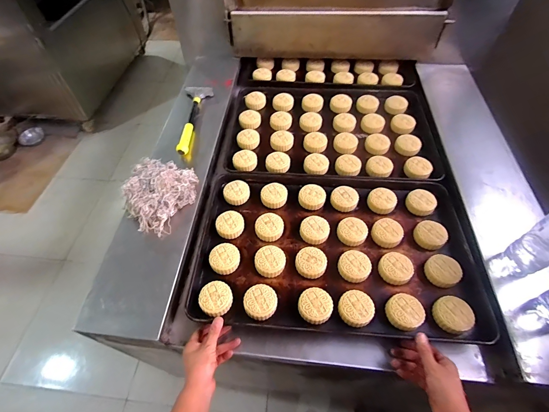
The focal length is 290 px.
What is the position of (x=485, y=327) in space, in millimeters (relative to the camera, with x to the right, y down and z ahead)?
(401, 232, 575)

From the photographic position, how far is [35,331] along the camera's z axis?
4.616 ft

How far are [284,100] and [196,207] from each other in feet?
1.638

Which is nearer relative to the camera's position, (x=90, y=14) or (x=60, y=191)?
(x=60, y=191)

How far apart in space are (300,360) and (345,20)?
1.050 meters

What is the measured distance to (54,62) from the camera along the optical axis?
1.861 m

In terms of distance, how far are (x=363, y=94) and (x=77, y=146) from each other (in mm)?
2038

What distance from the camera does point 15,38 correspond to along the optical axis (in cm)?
174.0

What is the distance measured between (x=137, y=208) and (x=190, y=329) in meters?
0.297

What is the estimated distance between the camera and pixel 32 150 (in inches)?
81.81

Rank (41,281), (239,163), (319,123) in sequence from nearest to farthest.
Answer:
(239,163)
(319,123)
(41,281)

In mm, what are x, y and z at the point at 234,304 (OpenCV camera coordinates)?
(-84, 205, 610)

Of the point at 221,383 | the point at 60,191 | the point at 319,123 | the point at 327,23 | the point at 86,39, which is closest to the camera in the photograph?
the point at 319,123

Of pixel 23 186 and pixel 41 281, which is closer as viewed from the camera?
pixel 41 281

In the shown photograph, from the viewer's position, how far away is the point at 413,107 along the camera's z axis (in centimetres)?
97.4

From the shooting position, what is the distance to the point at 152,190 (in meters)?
0.692

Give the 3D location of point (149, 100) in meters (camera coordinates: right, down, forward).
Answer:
(-1.037, -0.867, 2.418)

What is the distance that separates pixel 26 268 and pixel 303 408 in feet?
5.208

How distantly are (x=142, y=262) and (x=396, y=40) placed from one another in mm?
1072

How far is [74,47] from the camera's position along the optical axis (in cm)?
207.6

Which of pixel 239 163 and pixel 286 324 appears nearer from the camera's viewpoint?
pixel 286 324

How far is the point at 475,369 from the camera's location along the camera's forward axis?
58.8 cm

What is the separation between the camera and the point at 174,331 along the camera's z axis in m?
0.607
